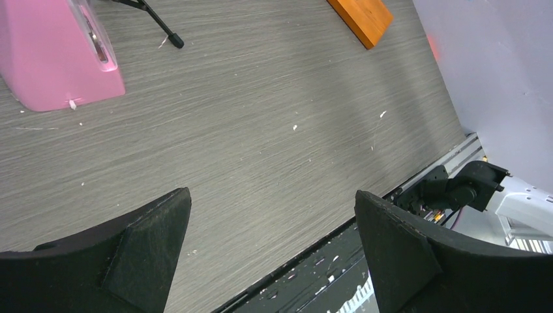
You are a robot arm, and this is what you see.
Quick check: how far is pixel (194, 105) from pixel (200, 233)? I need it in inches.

Close to 7.2in.

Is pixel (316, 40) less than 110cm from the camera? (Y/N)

Y

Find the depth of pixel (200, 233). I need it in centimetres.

About 38.4cm.

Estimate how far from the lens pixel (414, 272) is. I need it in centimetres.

Estimated at 8.4cm.

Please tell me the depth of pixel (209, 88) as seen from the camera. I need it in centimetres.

Somewhere near 42.6cm.

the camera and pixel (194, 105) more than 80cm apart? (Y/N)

N

